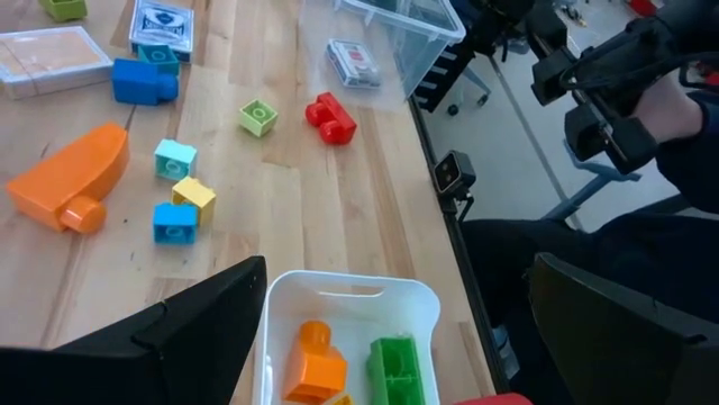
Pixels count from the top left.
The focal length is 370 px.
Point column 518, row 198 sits eighty-four inches from the camera.
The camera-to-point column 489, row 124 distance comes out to ninety-eight inches.
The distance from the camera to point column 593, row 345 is three inches.
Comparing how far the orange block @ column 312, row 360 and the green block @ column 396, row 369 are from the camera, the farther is the green block.
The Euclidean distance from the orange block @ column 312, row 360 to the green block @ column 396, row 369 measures three inches.
